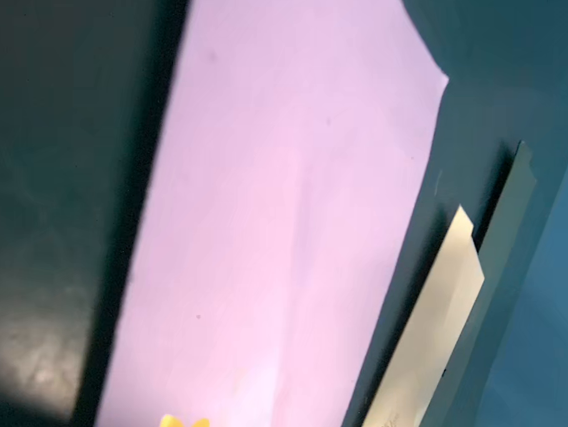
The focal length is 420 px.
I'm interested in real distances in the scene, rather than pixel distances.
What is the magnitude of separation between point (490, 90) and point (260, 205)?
148 millimetres

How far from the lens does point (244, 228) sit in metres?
0.084

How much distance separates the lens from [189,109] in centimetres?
6.7

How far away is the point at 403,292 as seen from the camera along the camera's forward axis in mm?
182

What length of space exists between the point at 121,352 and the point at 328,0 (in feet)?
0.239

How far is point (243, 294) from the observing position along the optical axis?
89 mm

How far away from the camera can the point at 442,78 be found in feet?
0.490

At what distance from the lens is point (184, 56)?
0.065m

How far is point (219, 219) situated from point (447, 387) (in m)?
0.308

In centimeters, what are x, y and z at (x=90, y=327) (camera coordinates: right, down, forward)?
(-3.0, 1.7, 6.0)

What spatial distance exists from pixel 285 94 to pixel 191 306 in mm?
42

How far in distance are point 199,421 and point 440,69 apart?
0.122 metres

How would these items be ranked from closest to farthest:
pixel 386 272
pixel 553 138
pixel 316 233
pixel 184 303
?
1. pixel 184 303
2. pixel 316 233
3. pixel 386 272
4. pixel 553 138

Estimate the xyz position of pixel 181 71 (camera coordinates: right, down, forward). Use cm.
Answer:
(-1.6, -1.9, 6.5)

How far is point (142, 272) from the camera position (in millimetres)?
66

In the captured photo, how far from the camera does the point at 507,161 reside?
26.6 cm

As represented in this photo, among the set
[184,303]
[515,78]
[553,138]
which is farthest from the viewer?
[553,138]

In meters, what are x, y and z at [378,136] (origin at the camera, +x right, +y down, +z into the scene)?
(0.024, -0.018, 0.123)

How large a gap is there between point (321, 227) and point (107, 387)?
63mm

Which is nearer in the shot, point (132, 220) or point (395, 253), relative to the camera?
point (132, 220)

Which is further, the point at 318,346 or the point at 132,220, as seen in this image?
the point at 318,346

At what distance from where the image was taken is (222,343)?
87 mm

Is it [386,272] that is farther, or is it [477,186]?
[477,186]
